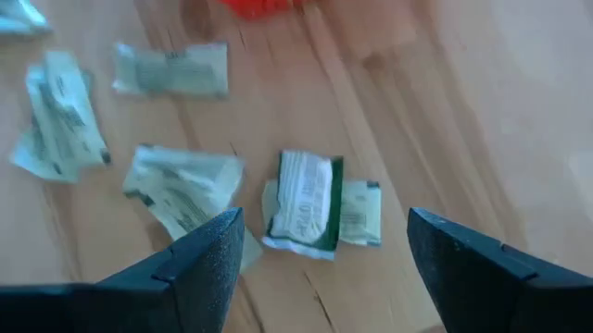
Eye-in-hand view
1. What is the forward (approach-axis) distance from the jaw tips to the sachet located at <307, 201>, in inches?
1.2 inches.
